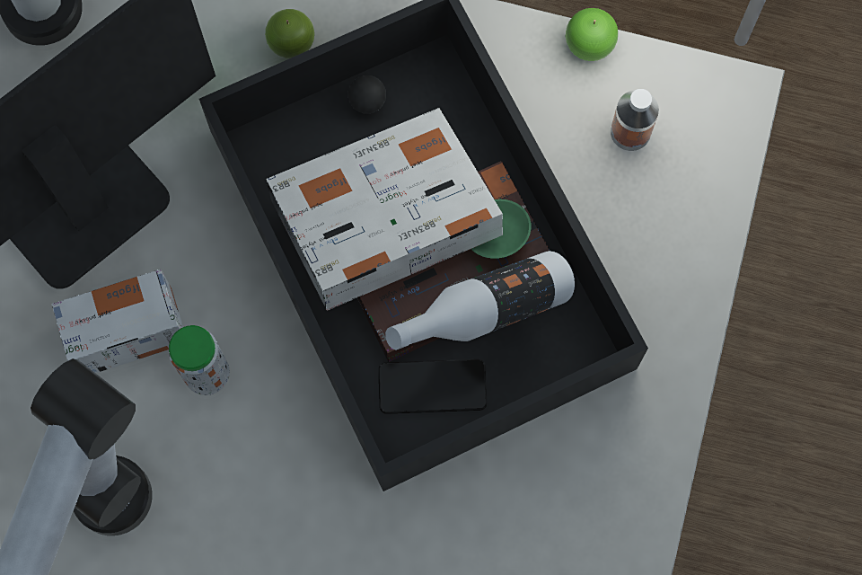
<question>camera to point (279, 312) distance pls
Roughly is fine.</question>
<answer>7 ft or so.</answer>
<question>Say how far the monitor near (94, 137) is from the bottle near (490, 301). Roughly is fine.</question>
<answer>It comes to 2 ft.</answer>
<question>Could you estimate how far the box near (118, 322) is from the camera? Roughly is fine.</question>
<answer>Maybe 7 ft.</answer>
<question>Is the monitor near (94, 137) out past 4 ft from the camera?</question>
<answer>Yes</answer>
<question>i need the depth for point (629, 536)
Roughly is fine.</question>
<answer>Roughly 7 ft.</answer>
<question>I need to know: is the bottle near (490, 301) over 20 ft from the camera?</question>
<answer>No</answer>
